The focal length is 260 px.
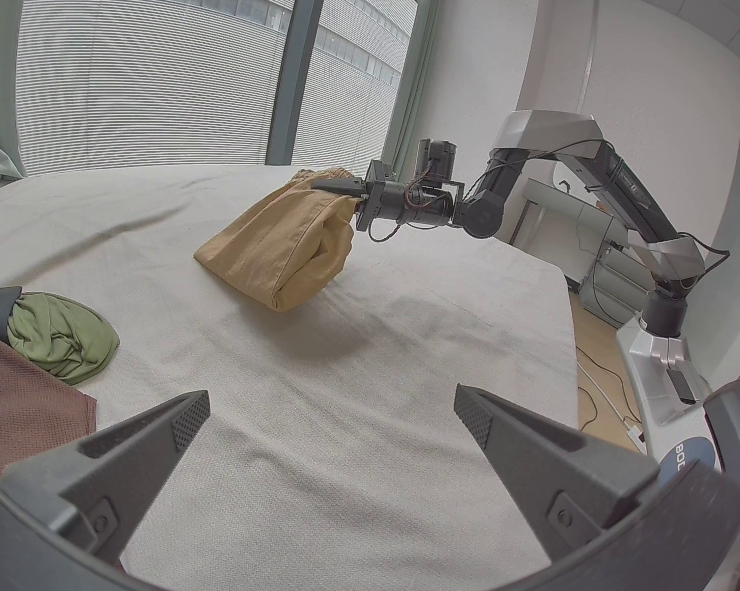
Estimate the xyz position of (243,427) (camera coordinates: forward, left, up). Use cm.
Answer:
(21.3, 11.0, -12.5)

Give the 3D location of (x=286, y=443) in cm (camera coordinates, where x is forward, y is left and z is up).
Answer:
(21.8, 7.1, -13.7)

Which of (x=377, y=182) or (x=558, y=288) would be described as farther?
(x=558, y=288)

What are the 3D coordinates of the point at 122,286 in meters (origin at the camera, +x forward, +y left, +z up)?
(0.270, 0.341, 0.002)

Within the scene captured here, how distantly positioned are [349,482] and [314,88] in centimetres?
170.9

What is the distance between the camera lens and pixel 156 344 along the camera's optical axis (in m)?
0.24

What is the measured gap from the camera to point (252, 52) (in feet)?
2.91

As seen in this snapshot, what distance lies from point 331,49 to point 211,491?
1.87m

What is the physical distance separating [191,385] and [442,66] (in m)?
2.36

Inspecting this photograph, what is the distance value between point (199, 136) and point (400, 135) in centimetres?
146.0

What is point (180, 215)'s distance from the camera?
1.571ft

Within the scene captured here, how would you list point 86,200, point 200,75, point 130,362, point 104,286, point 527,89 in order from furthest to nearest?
point 527,89 → point 200,75 → point 86,200 → point 104,286 → point 130,362

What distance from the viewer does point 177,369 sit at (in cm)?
22.7

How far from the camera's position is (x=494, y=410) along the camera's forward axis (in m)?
0.08

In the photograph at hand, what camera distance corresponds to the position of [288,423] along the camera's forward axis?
235 millimetres

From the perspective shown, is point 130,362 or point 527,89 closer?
point 130,362

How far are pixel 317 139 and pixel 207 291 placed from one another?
4.864ft

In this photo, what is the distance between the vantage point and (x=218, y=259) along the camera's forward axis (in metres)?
0.36

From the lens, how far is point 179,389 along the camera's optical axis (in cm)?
21.2

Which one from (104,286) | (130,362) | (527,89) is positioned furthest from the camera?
(527,89)

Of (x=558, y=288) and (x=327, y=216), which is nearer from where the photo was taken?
(x=327, y=216)

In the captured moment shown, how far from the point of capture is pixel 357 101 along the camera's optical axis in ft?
4.92

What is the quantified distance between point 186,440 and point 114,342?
24.5 centimetres
